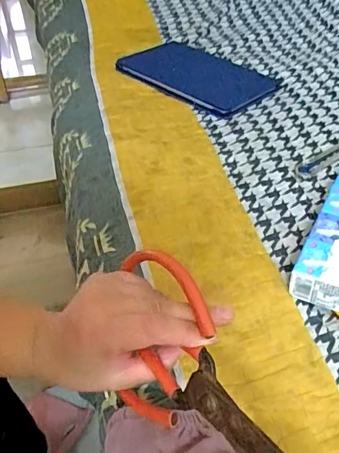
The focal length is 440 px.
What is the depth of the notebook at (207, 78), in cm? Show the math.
Opposite edges: (116, 62), (278, 85)
Physical size ≈ 28.4 cm
Size in the image = √((278 - 116)² + (85 - 62)²) = 164 px
Distance = focal length × physical size / size in the image = 440 × 28.4 / 164 = 76.2 cm
